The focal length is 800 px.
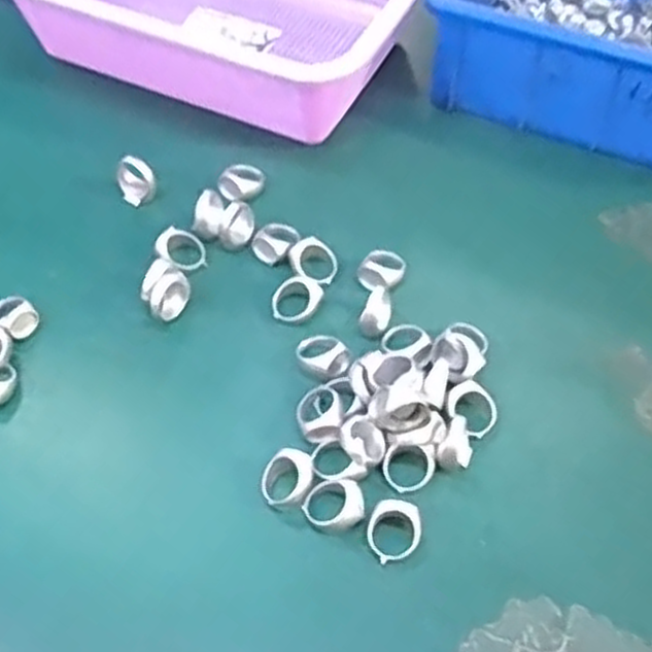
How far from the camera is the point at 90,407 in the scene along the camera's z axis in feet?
1.327

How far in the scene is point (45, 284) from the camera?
0.465 meters

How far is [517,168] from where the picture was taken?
1.725 feet

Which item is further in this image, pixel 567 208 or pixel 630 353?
pixel 567 208

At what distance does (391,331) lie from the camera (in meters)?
0.437

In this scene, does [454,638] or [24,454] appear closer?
[454,638]

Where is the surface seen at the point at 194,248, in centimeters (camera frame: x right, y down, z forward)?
(-7.6, -4.2, 47.4)

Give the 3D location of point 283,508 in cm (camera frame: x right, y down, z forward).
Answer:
(-2.0, 8.6, 36.8)

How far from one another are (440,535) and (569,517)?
6.1cm

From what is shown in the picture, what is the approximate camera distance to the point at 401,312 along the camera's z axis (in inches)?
17.65

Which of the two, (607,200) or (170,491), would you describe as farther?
(607,200)

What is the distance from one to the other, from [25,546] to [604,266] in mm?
347

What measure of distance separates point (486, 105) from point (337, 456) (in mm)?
265

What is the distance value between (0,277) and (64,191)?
0.071 m

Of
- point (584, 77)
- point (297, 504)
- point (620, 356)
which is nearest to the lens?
point (297, 504)

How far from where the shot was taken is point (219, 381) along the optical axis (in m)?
0.416

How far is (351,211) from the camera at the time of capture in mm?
508

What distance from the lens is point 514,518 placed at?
36.9 centimetres

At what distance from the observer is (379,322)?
43.0 cm

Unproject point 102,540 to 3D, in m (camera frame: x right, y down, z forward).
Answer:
(-0.106, 0.101, 0.365)

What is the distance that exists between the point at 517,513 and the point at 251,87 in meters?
0.284

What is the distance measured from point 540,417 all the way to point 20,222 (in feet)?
1.049

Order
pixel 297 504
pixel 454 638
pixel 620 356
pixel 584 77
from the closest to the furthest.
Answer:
pixel 454 638 < pixel 297 504 < pixel 620 356 < pixel 584 77
